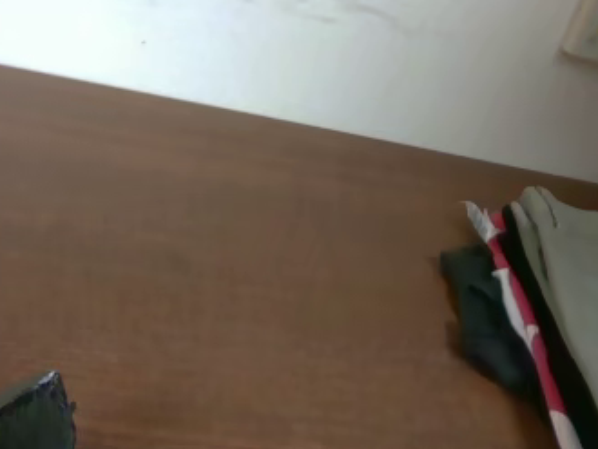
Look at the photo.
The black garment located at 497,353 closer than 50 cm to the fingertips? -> yes
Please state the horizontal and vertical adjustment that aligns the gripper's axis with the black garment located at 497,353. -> 9.4 cm right and 17.3 cm down
